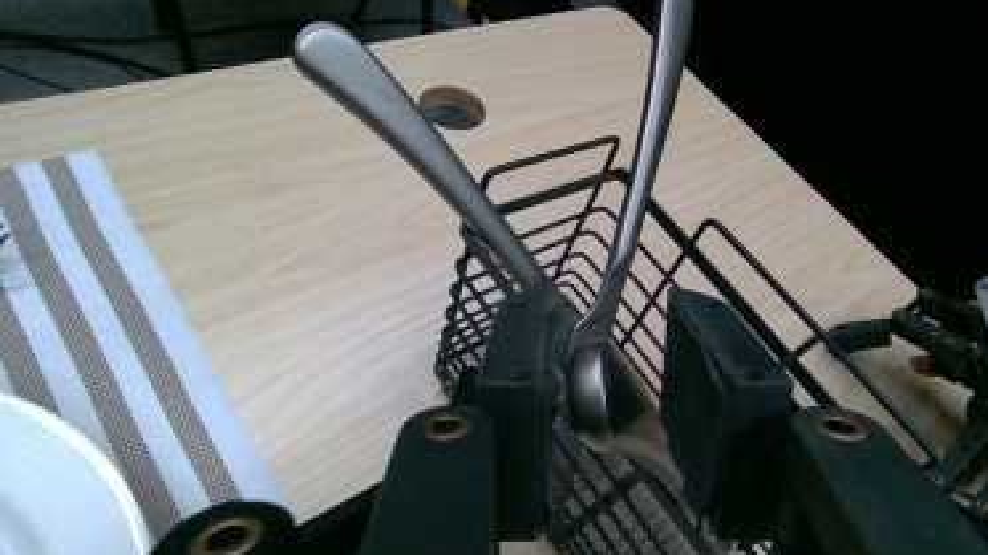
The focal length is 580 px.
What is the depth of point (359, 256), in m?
0.337
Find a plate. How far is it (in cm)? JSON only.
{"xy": [75, 543], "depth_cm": 20.4}
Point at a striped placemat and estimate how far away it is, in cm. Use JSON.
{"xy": [104, 357], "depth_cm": 26.8}
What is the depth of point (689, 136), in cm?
49.0
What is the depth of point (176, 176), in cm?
33.2
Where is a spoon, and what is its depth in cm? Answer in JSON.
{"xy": [338, 65], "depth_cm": 15.9}
